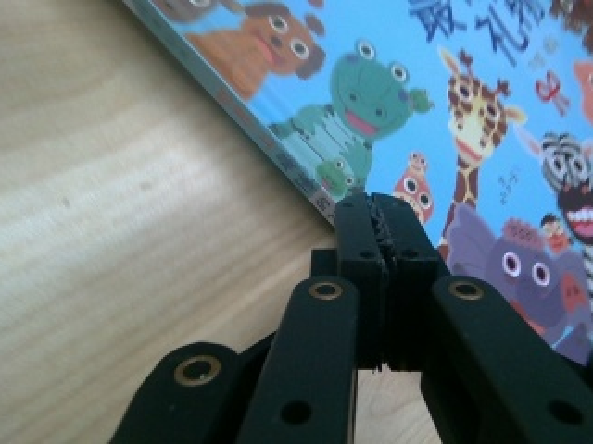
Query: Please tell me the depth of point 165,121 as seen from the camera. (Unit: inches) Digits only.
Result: 4.9
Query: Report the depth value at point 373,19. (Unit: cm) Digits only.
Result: 16.8
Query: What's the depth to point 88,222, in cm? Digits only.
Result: 10.9
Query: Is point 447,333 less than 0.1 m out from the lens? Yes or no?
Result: Yes
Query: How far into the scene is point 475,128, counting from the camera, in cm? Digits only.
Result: 17.4
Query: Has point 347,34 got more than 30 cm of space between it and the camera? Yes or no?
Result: No
